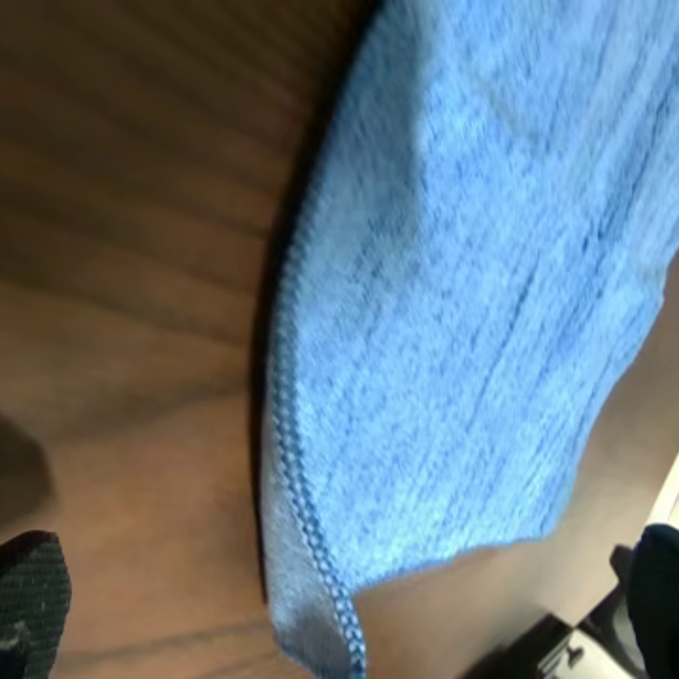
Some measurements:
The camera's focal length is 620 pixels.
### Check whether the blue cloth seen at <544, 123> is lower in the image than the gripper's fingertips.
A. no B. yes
A

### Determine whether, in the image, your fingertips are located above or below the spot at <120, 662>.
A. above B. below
A

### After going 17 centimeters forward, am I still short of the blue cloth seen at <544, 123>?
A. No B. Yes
A

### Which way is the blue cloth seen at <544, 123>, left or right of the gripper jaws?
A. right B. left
A

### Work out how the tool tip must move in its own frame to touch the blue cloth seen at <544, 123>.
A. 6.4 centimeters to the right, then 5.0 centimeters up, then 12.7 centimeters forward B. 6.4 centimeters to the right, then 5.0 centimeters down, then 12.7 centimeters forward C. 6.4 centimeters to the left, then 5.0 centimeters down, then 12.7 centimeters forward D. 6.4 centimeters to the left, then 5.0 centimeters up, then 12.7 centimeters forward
A

